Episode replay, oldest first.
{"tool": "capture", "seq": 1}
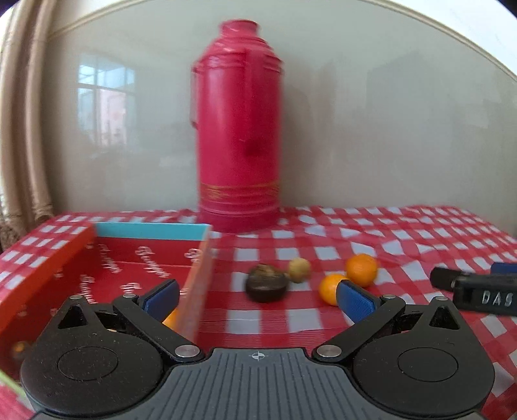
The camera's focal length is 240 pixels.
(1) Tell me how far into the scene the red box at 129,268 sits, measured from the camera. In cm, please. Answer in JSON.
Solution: {"result_cm": 27.4}
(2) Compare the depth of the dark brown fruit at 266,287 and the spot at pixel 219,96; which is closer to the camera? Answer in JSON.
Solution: {"result": "dark brown fruit at 266,287"}
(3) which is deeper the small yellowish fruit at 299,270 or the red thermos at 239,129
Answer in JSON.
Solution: {"result": "red thermos"}
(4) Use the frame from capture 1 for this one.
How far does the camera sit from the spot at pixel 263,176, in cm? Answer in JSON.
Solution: {"result_cm": 36.8}
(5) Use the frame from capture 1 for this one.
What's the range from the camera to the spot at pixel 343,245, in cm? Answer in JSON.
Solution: {"result_cm": 34.1}
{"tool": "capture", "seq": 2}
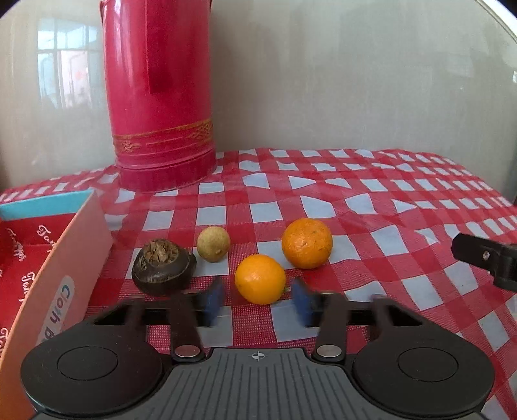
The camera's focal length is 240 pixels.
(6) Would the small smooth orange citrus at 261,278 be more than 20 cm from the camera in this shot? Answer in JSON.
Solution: {"result": false}
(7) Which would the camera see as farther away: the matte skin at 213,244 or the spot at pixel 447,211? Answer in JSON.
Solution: {"result": "spot at pixel 447,211"}
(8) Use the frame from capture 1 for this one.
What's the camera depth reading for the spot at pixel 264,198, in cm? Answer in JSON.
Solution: {"result_cm": 38.2}
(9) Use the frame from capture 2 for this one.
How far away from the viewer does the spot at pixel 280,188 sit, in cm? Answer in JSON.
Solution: {"result_cm": 27.8}
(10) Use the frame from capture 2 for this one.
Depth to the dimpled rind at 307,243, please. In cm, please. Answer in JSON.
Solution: {"result_cm": 16.6}
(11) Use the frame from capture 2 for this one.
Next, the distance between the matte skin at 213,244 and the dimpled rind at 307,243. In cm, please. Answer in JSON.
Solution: {"result_cm": 6.9}
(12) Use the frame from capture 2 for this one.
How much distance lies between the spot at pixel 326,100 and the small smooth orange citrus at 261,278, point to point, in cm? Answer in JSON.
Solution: {"result_cm": 38.0}
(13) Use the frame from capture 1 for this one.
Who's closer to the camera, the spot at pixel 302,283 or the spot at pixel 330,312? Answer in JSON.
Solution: {"result": "spot at pixel 330,312"}
